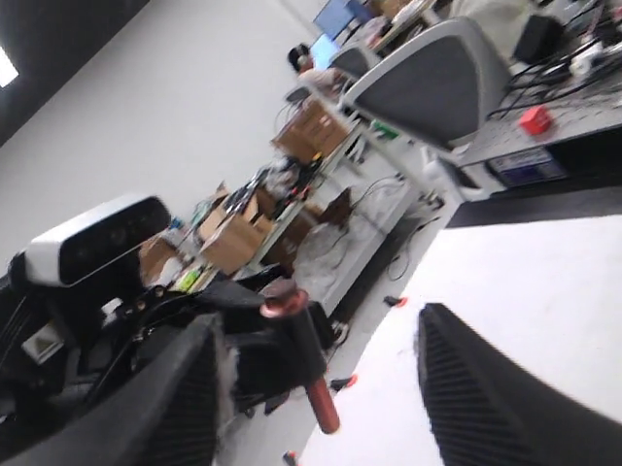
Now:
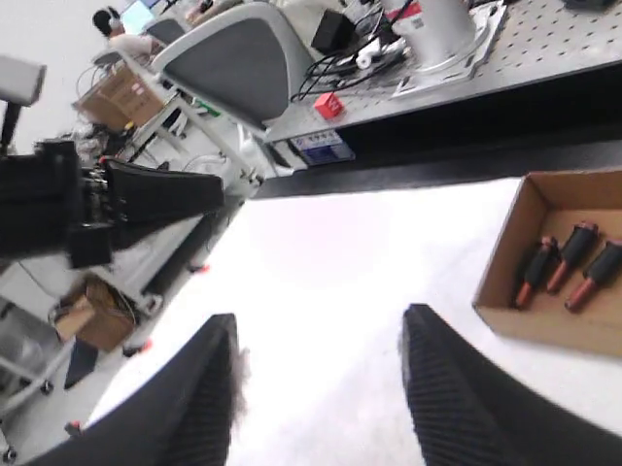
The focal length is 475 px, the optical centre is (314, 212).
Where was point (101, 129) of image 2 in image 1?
[294, 162]
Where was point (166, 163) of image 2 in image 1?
[348, 189]
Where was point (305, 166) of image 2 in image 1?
[503, 188]
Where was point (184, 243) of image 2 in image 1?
[365, 269]
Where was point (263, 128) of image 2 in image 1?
[450, 149]
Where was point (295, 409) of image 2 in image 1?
hidden
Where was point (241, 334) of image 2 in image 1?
hidden
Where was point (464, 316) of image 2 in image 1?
out of view
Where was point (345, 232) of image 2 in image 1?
[564, 260]
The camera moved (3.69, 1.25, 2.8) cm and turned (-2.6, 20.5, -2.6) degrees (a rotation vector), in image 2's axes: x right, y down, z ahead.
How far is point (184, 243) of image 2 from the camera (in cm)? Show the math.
Same point in image 1: (365, 269)
Lens distortion: small
Without the rotation = (365, 269) rotated by (2.6, -20.5, 2.6) degrees = (190, 247)
Shift in x = 190 - 184 = 6 px, too small to triangulate
Depth ≈ 277.7 cm
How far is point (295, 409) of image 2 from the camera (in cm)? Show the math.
Same point in image 1: hidden, so can't triangulate
Depth ≈ 48.7 cm
